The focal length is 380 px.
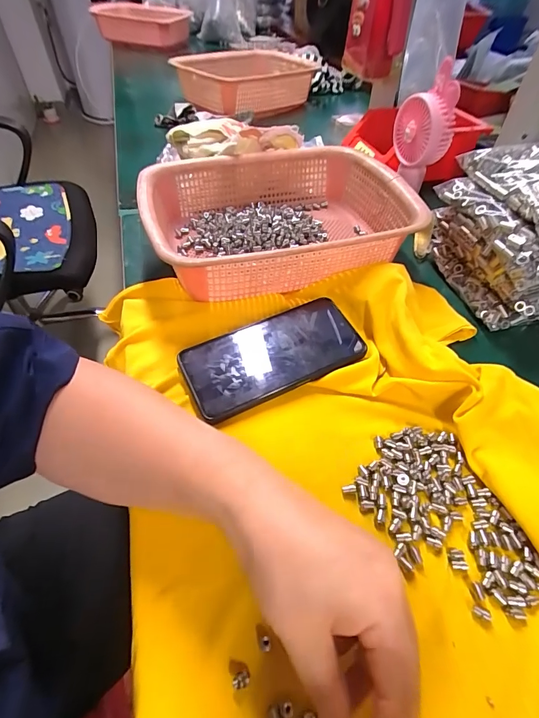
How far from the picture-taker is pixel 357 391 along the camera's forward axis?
33.5cm

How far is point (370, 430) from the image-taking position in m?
0.32

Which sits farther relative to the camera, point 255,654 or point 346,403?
point 346,403

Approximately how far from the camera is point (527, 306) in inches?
14.37

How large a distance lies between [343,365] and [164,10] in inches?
54.91

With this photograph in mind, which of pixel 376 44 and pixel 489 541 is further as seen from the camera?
pixel 376 44

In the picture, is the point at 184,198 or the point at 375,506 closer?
the point at 375,506

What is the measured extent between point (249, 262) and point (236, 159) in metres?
0.21

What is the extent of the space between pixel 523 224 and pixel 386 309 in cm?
13.8

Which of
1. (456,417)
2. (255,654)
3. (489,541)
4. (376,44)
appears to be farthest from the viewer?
(376,44)

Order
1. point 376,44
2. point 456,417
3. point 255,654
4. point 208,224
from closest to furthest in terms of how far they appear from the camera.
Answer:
1. point 255,654
2. point 456,417
3. point 208,224
4. point 376,44

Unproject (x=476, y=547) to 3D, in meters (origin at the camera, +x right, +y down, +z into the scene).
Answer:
(0.141, 0.128, 0.257)

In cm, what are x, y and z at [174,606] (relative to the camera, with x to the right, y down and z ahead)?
(-5.7, 15.0, 22.9)

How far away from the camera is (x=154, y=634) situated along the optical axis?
0.726 feet

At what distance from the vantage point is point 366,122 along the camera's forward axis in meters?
0.61

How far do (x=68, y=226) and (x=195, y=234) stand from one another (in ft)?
2.62

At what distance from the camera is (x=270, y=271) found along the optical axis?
1.228 ft

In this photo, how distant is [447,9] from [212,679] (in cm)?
98.0

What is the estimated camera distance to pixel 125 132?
869 mm

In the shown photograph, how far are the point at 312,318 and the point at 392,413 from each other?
0.12 metres

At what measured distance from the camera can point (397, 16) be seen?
1.729 ft

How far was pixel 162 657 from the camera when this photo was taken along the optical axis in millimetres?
214

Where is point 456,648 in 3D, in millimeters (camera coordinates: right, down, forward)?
(111, 172, 225)
